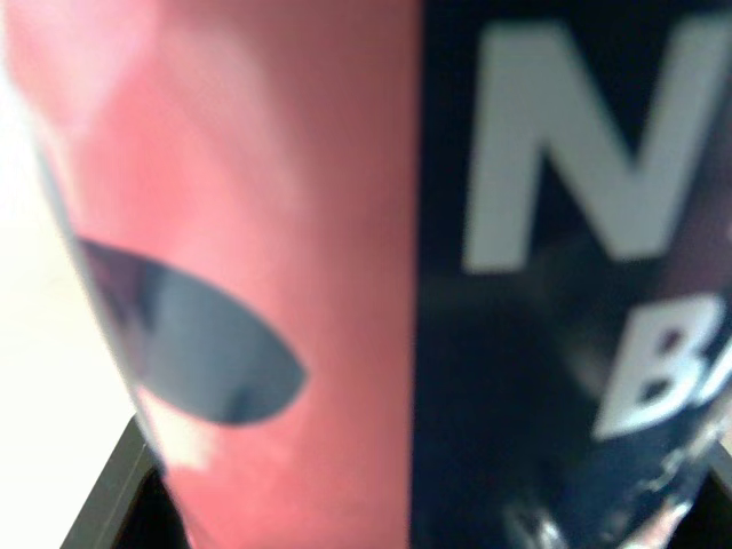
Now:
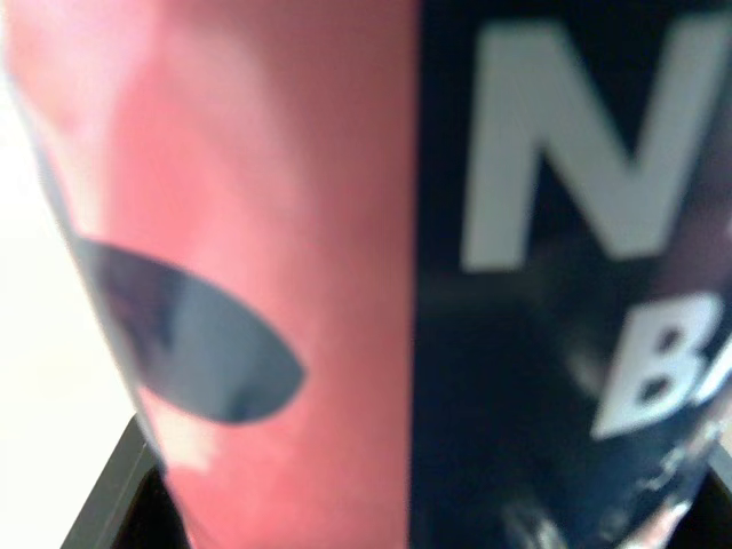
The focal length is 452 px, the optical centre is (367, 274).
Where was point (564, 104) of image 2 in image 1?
moved
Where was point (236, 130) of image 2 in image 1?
moved
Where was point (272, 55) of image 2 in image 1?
moved
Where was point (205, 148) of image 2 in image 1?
moved
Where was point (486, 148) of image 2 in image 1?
moved
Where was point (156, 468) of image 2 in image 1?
on the gripper
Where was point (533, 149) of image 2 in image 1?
moved
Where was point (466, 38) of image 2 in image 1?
on the gripper
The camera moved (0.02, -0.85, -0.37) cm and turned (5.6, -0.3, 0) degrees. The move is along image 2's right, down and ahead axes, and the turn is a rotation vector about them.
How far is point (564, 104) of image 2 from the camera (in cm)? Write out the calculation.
Match in image 1: it moved, so can't triangulate
Depth by eye ≈ 3.7 cm
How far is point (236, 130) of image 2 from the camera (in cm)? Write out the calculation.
Match in image 1: it moved, so can't triangulate
Depth by eye ≈ 3.9 cm
